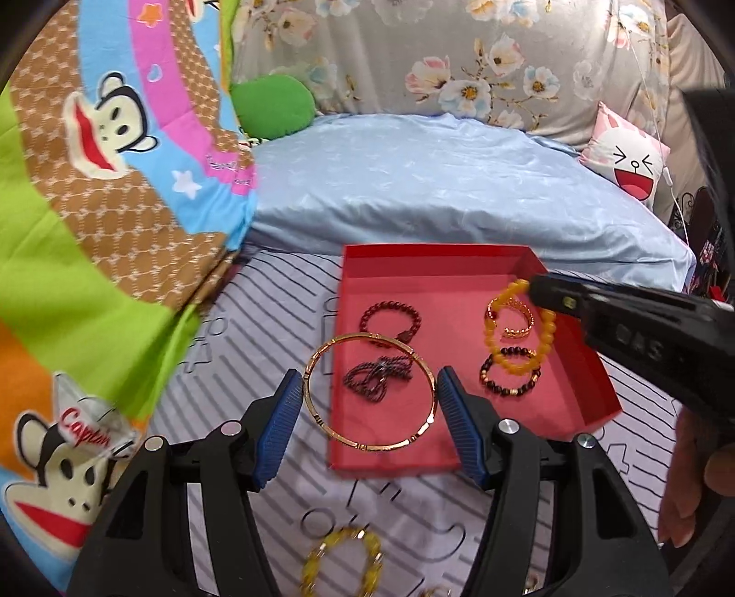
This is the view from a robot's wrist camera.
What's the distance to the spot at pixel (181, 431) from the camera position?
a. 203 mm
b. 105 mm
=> a
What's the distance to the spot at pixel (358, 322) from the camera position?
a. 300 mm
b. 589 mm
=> a
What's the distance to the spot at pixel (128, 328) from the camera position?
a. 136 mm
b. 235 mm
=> b
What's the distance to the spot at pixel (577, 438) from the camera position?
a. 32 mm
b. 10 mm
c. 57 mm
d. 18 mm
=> c
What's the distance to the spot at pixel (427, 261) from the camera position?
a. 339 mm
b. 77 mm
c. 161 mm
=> a
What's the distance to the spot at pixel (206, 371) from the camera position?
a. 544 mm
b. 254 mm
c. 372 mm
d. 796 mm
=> b
